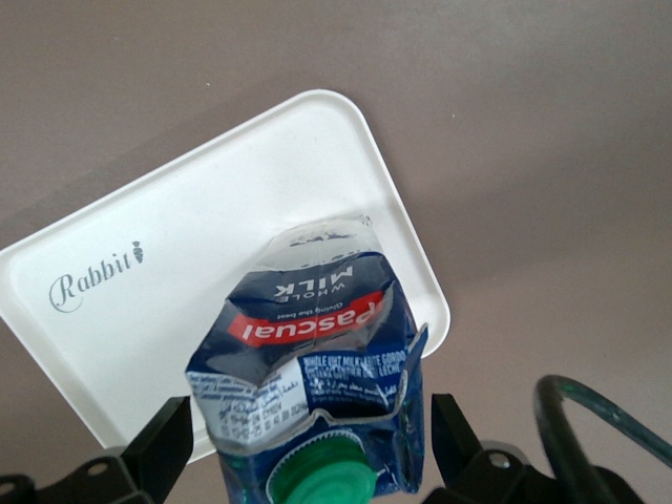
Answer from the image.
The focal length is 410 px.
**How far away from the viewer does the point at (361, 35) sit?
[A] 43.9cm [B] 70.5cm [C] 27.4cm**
C

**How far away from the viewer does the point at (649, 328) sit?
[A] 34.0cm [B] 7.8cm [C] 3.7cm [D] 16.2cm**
A

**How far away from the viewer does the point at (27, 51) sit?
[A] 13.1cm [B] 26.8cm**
B

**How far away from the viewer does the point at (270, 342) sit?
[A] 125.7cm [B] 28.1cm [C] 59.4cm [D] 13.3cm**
D

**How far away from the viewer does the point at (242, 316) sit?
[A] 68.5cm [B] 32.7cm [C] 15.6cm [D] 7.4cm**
C

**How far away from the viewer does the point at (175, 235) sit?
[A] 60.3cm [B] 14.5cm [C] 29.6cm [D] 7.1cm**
C

